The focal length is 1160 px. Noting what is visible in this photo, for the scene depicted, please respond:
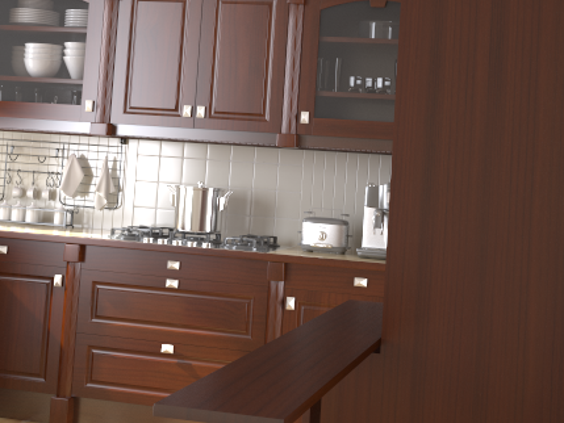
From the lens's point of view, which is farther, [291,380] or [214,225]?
[214,225]

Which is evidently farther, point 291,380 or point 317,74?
point 317,74

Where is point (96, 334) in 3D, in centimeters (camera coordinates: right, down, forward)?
(-79, 52, 502)

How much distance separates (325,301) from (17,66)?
176 cm

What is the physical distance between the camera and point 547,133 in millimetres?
2524

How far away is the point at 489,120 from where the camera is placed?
2552 millimetres

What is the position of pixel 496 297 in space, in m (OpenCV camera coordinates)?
(0.46, 0.18, 2.56)

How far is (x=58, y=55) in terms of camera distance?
517cm

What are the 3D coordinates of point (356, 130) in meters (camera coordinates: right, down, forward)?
(0.31, -0.34, 4.86)

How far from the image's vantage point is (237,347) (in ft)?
16.0

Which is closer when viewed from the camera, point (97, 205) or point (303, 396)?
point (303, 396)

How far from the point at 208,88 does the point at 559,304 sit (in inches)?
108

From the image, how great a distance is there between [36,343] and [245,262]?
1.00 meters

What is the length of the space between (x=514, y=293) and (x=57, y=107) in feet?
10.1

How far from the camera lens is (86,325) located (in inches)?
198

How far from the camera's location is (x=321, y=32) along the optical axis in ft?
16.1

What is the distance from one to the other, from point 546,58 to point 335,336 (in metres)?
0.76

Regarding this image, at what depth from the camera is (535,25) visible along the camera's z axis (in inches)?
99.3

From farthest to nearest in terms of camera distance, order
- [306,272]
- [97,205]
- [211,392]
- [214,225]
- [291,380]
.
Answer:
[97,205] > [214,225] > [306,272] > [291,380] > [211,392]

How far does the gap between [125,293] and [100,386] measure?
41cm

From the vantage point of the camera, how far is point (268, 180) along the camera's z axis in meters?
5.43

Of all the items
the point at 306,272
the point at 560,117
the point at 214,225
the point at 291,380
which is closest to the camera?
the point at 291,380

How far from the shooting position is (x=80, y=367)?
504cm
